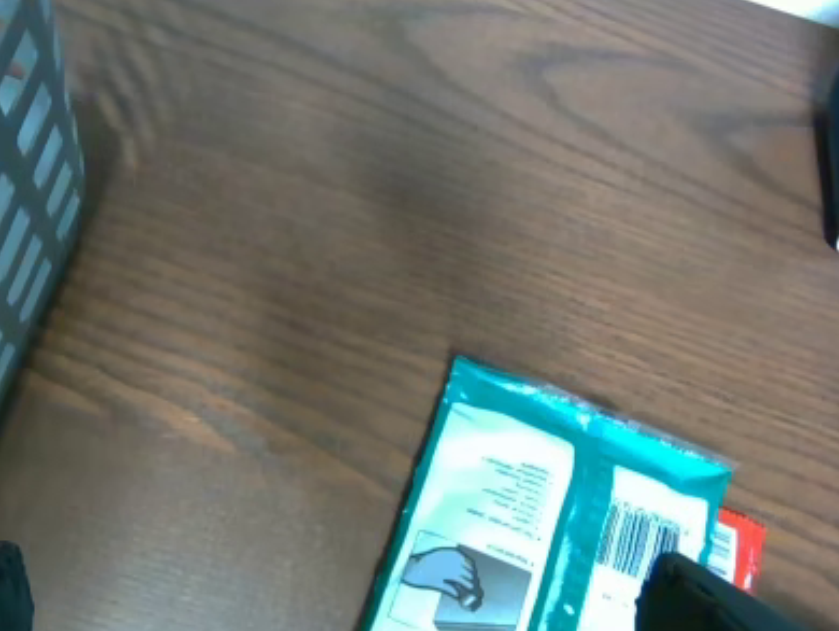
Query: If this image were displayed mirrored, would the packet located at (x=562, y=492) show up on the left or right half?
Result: left
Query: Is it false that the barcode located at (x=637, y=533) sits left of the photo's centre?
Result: yes
